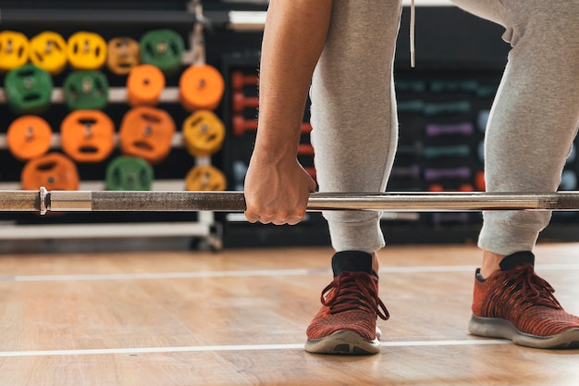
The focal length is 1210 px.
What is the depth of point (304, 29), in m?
1.80
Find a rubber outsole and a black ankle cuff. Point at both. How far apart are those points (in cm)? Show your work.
Rubber outsole: pixel (343, 344), depth ≈ 182.1 cm
Black ankle cuff: pixel (351, 262), depth ≈ 190.2 cm
Offset across the image ≈ 12.0 cm
Depth offset = 190.2 − 182.1 = 8.1 cm
Distance = √(offset across the image² + depth offset²) = √(12.0² + 8.1²) = 14.5 cm
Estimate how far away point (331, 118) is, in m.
1.89
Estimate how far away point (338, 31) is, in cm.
185.4
